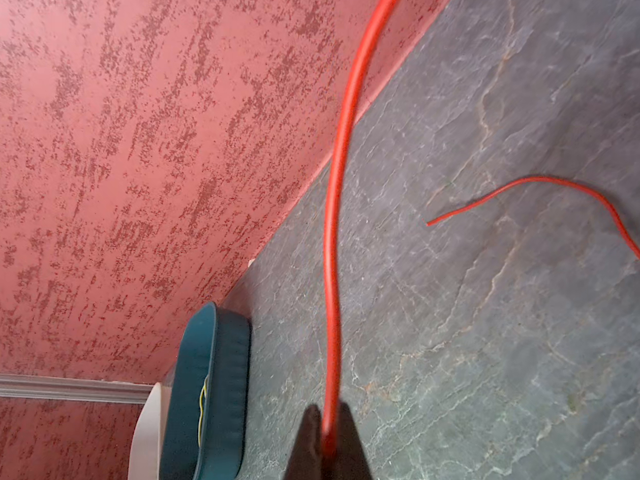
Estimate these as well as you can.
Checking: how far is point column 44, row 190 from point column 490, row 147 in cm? Between point column 44, row 190 and point column 490, row 147, the distance is 55.7 centimeters.
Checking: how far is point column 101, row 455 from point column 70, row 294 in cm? Between point column 101, row 455 and point column 70, row 294, the distance is 43.8 centimeters.
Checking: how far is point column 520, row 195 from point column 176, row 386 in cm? Between point column 520, row 195 and point column 176, row 386, the distance is 57.1 centimeters.
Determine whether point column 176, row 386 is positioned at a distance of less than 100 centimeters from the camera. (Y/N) Y.
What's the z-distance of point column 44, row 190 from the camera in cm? Point column 44, row 190 is at a depth of 47.4 centimeters.
